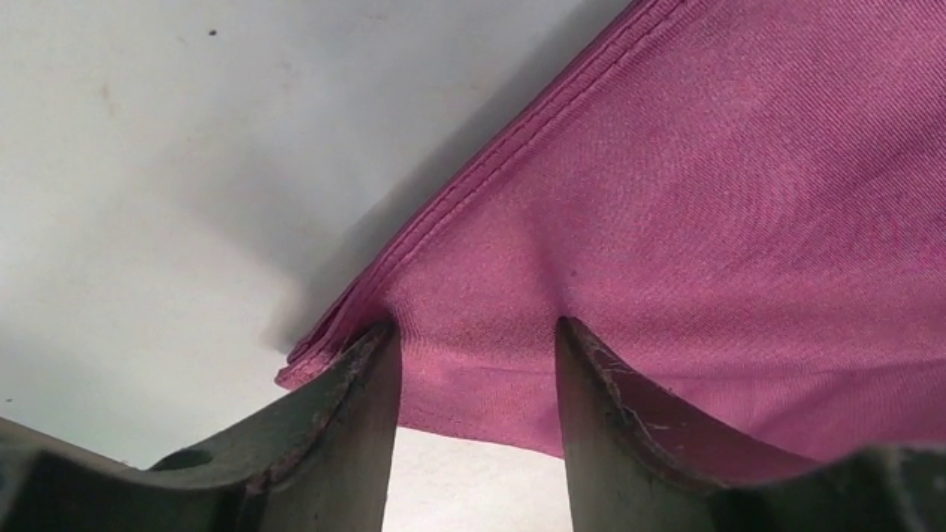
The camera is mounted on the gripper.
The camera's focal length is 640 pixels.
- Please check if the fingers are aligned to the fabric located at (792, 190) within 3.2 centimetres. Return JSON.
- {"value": false}
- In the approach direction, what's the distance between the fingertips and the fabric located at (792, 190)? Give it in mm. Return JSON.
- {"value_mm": 18}
